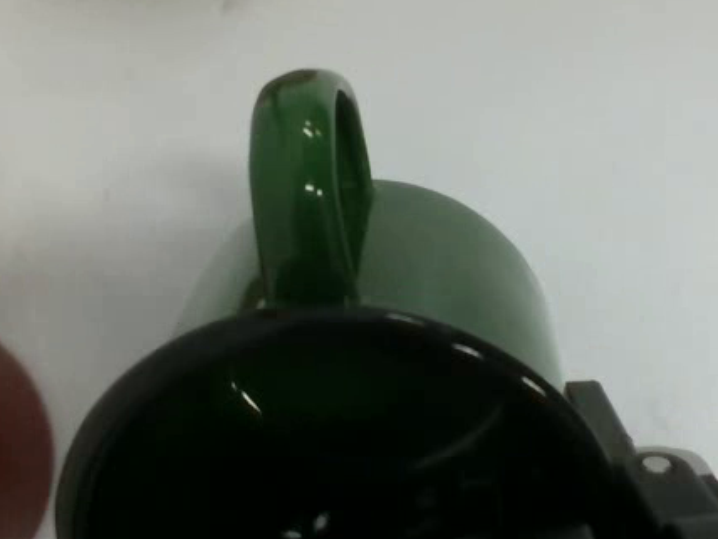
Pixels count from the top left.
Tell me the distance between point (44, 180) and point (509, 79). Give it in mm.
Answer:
137
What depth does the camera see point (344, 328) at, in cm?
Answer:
13.7
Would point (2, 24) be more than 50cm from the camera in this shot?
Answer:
Nope.
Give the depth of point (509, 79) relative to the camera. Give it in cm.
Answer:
28.8
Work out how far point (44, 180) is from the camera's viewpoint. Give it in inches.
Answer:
11.8
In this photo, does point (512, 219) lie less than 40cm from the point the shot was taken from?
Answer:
Yep.
